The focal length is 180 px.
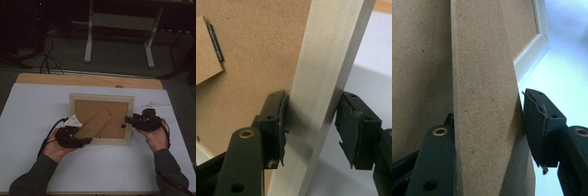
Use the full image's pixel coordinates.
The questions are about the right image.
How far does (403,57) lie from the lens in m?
0.124

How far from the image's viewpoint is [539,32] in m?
0.255

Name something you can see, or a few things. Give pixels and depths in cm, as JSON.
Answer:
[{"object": "strut", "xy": [484, 101], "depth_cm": 8.2}]

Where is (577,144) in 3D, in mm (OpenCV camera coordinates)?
(31, 16, 63)

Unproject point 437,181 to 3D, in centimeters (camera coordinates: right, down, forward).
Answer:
(-1.5, 2.4, 5.0)

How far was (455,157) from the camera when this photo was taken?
61 mm

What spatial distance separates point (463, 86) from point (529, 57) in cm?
16.9

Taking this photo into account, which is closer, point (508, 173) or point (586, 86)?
point (508, 173)

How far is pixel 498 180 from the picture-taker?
0.247 ft

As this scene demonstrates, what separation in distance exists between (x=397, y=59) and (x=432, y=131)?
76mm

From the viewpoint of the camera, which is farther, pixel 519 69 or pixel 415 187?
pixel 519 69

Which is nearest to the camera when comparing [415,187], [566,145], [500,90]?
[415,187]

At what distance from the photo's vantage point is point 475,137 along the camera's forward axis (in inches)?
2.87

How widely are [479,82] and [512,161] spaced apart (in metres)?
0.040

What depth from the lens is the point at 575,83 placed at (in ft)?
0.765

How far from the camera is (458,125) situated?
2.80 inches

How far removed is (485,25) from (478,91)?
0.042 metres

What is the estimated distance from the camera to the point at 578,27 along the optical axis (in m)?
0.305
